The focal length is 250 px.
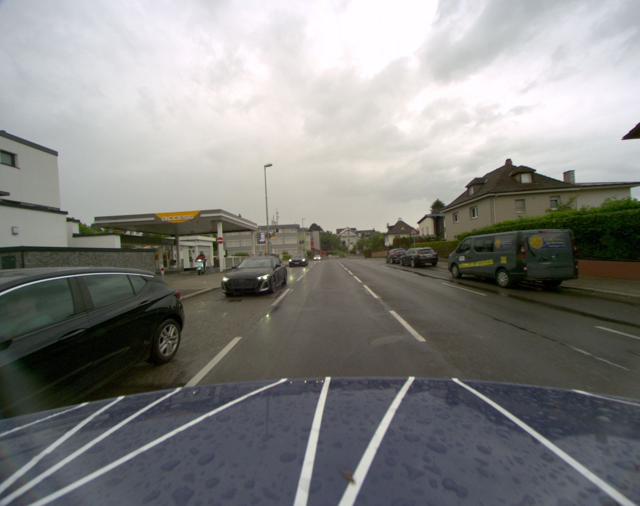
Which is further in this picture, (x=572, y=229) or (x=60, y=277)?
(x=572, y=229)

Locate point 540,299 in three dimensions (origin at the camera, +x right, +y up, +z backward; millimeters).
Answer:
(6575, -1397, -7130)

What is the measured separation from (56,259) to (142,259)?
3.68m

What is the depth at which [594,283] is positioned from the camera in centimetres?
873

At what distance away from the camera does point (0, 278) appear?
7.53 m

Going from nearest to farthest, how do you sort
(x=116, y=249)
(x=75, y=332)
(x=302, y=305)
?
1. (x=75, y=332)
2. (x=302, y=305)
3. (x=116, y=249)

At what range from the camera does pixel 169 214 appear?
2099 cm

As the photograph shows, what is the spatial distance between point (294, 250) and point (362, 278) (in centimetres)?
5868

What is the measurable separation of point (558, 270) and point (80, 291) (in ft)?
36.1

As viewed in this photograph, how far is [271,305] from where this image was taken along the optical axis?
794 cm

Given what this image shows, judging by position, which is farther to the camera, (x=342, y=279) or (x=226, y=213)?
(x=226, y=213)

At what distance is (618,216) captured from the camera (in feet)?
27.0

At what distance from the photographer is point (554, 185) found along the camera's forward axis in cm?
2325

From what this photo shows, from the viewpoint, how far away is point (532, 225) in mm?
11649

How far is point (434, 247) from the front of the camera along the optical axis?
80.8 ft

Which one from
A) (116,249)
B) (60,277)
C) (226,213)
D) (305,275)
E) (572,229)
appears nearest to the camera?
(60,277)

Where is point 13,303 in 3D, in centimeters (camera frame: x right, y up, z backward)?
(-264, -44, -223)

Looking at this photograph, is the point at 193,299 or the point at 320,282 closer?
the point at 193,299

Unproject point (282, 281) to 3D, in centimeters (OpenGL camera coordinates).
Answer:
(-172, -132, -1153)

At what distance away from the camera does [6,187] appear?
13.8 m

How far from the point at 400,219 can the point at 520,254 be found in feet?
210

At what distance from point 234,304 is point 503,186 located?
2720cm

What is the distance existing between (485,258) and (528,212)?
20033 mm
